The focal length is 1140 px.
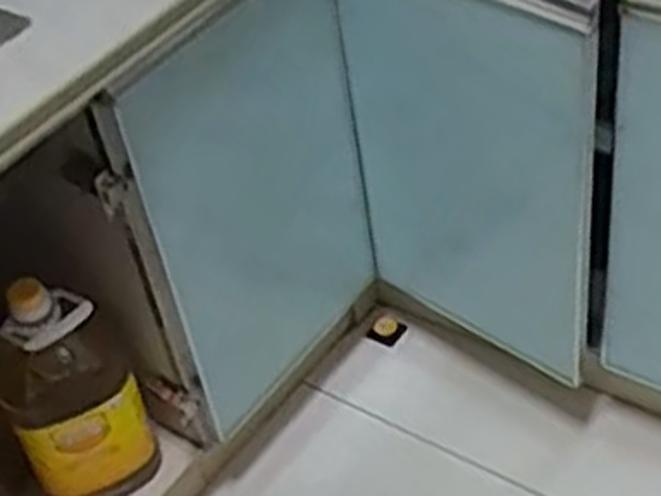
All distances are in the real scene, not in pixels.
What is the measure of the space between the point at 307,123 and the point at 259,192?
11.2 centimetres

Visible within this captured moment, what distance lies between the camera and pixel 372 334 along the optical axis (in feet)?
6.18

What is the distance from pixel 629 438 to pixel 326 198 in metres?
0.56

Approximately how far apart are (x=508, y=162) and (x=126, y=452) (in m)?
0.69

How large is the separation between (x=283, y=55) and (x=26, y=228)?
0.43 metres

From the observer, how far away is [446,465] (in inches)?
65.44

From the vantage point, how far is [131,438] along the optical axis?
148.5cm

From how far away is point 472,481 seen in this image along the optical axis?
64.37 inches

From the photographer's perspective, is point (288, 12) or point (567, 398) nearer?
point (288, 12)

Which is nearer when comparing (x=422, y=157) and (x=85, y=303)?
(x=85, y=303)

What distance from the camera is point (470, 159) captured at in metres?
1.68

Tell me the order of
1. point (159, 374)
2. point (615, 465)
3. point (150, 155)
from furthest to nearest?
point (615, 465), point (159, 374), point (150, 155)

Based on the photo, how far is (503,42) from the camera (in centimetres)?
157.5

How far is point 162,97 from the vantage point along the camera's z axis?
4.040 ft

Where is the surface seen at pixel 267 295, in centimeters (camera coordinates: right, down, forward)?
(-8.9, 6.7, 162.0)

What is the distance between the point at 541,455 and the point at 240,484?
17.57 inches

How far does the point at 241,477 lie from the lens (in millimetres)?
1704

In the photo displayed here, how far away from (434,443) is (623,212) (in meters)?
0.47

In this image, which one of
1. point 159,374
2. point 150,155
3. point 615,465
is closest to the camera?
point 150,155

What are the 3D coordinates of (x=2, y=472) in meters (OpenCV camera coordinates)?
(-0.426, 0.292, 1.493)

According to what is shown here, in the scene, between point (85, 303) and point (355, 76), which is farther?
point (355, 76)

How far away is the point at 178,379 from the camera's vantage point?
1480 millimetres

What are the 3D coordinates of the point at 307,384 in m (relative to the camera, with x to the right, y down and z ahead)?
(-0.037, 0.220, 1.833)
